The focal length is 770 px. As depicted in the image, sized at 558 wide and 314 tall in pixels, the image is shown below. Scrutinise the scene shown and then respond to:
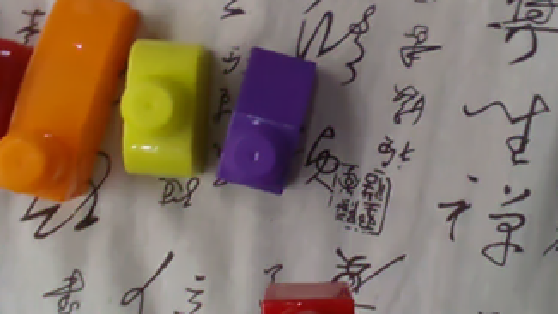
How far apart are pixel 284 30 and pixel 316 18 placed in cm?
1.7

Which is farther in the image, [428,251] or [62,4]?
[428,251]

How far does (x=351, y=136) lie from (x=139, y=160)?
101mm

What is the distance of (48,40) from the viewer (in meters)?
0.347

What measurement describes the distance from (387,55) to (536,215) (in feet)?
0.347

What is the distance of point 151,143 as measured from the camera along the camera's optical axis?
1.113 feet

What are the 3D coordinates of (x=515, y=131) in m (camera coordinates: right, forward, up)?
(0.115, 0.371, 0.012)

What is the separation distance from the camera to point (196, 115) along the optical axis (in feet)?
1.131

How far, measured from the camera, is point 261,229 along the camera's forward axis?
1.240 feet

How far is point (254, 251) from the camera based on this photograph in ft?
1.240

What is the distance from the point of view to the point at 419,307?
37.6 cm

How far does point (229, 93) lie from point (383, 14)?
0.084 m

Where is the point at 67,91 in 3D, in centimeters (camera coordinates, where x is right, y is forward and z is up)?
(-9.2, 34.3, 2.9)

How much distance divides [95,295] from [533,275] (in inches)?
8.31

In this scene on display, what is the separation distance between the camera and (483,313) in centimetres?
37.5

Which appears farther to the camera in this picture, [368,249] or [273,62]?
[368,249]

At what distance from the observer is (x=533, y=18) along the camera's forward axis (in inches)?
14.46

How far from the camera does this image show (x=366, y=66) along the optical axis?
1.226 ft

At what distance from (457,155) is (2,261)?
0.736 ft

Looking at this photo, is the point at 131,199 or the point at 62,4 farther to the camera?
the point at 131,199

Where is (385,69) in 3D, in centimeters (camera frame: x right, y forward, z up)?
(5.2, 37.3, 4.3)
